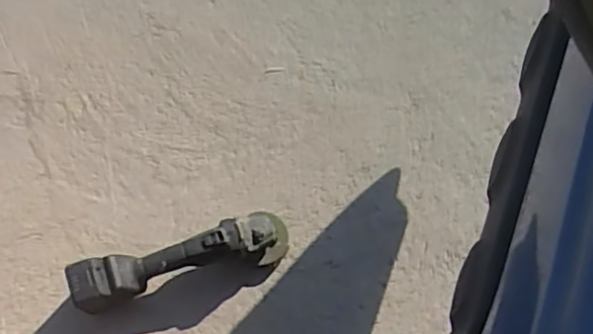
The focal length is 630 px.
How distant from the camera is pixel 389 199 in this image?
4.019 ft

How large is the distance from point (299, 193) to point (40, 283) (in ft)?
1.667

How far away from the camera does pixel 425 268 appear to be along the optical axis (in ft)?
3.853

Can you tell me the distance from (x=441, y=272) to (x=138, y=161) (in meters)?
0.622

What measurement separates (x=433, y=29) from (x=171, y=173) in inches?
26.19

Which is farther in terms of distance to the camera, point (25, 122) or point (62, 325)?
point (25, 122)

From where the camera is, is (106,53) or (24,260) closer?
(24,260)

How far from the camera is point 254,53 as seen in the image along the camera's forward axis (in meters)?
1.333

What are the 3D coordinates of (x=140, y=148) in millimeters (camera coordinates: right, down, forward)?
(-308, -36, 1243)

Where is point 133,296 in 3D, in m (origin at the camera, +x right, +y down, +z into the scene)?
(-0.287, 0.230, 1.108)

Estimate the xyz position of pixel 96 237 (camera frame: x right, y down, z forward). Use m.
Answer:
(-0.376, 0.133, 1.178)

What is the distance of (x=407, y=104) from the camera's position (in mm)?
1306

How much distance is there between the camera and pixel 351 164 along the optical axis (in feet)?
4.081

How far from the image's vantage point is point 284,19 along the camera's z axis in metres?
1.395

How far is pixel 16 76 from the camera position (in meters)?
1.306

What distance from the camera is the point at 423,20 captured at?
1.421 metres

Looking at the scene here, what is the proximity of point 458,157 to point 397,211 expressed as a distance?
0.172 meters

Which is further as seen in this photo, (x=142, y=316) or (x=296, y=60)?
(x=296, y=60)

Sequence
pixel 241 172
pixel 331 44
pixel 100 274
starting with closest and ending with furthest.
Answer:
pixel 100 274, pixel 241 172, pixel 331 44

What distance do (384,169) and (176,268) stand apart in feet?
1.472

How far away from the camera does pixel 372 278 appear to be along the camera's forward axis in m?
1.173

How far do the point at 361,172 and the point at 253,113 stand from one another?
0.825ft

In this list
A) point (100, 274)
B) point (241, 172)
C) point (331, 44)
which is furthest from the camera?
point (331, 44)
